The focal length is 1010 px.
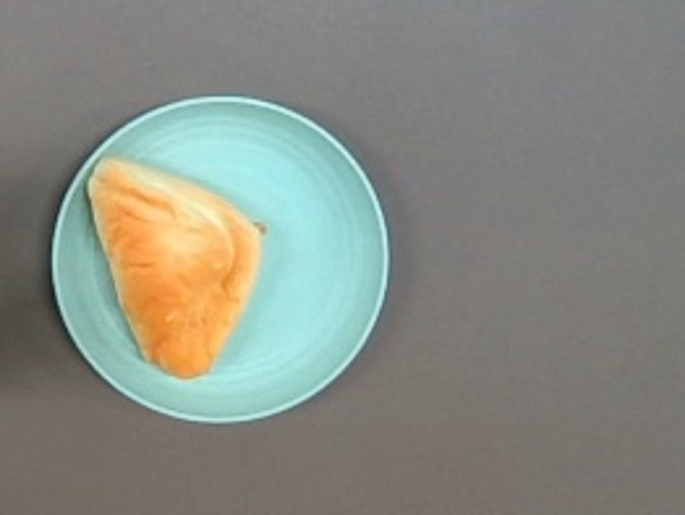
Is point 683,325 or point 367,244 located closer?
point 367,244

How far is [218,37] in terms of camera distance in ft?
1.911

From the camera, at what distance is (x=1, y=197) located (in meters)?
0.582

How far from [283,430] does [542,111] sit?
25.1 centimetres

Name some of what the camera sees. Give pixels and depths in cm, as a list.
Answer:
- green plate (325, 176): 60.1 cm

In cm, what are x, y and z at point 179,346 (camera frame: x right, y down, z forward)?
(-9.6, 5.2, 58.9)

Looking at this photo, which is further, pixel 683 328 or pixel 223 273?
pixel 683 328

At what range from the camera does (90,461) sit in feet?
2.064

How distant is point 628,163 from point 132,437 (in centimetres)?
34.7

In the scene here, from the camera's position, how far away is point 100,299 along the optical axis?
1.951ft

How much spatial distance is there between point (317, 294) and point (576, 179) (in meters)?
0.171

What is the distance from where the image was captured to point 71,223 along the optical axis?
1.894 ft

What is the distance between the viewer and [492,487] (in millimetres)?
676

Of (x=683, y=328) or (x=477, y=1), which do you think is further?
(x=683, y=328)

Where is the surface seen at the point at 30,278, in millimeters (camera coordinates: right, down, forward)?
(-190, 13, 596)

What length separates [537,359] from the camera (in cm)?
66.0

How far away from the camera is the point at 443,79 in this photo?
610 millimetres

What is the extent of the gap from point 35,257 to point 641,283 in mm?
373
